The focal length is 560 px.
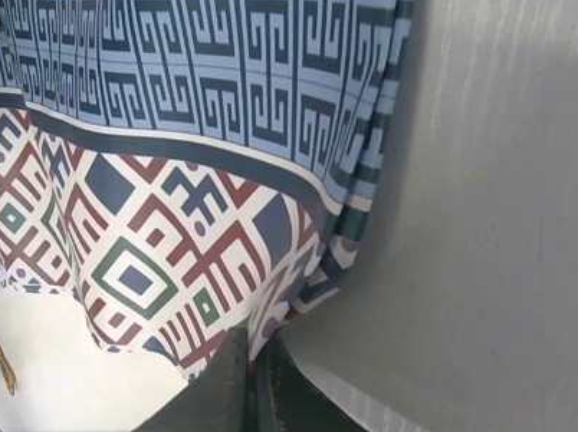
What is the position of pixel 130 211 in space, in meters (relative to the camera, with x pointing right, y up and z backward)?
(-0.049, 0.001, -0.170)

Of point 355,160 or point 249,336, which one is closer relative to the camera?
point 355,160

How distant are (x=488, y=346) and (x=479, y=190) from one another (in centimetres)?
2.8

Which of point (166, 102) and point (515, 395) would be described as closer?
point (515, 395)

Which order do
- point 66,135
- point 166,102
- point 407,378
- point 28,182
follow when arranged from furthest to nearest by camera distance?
point 28,182
point 66,135
point 166,102
point 407,378

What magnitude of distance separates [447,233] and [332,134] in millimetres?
29

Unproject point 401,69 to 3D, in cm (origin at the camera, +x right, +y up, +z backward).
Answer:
(1.8, 2.4, -9.5)

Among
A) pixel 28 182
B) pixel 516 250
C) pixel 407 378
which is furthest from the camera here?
pixel 28 182

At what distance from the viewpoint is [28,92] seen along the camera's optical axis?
0.198 meters

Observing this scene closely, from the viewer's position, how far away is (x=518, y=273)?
90 mm

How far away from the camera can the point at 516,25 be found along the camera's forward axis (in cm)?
8.1

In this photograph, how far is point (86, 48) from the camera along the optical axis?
160 mm

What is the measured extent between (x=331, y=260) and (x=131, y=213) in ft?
0.257

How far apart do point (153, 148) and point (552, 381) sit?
111 millimetres

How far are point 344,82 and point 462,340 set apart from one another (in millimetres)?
51

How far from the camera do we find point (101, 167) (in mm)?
171

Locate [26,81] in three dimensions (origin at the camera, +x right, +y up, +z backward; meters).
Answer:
(-0.092, 0.047, -0.197)

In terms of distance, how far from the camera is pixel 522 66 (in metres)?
0.081

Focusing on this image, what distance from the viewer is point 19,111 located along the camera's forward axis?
0.711ft

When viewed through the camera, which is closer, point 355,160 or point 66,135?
point 355,160

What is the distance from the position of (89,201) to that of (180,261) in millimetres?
42

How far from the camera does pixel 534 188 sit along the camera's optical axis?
0.085 m

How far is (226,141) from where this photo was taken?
5.25 inches
